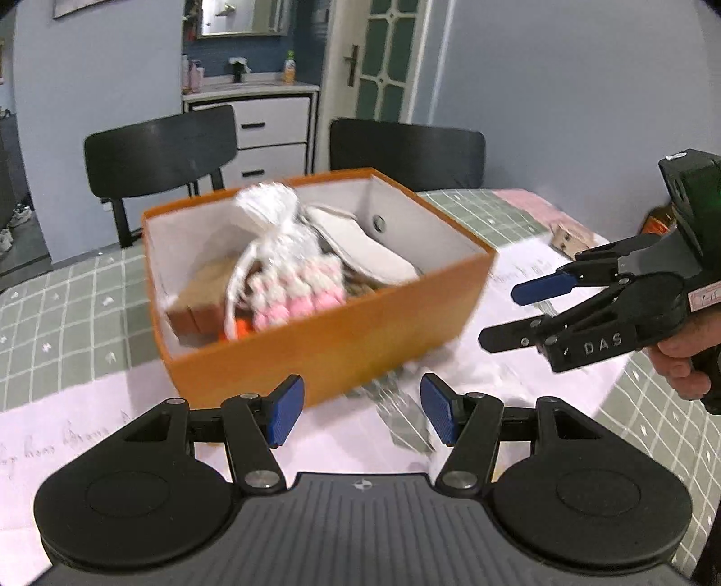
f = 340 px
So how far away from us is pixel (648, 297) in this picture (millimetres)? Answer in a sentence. Seen from the camera, pixel (648, 297) lies at a depth of 116 millimetres.
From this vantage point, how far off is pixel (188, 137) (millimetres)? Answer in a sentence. In camera coordinates, pixel (188, 137) has a depth of 696 millimetres.
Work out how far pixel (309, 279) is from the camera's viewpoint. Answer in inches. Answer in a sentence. In camera coordinates, pixel (309, 279) has a depth of 11.0 inches.
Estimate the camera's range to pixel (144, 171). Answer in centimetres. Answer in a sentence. In this image, the depth of pixel (144, 171) is roughly 66.0 centimetres.
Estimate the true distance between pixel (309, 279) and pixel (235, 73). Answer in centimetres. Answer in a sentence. The distance from pixel (309, 279) to pixel (235, 73) is 217.5 centimetres.
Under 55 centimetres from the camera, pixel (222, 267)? Yes.
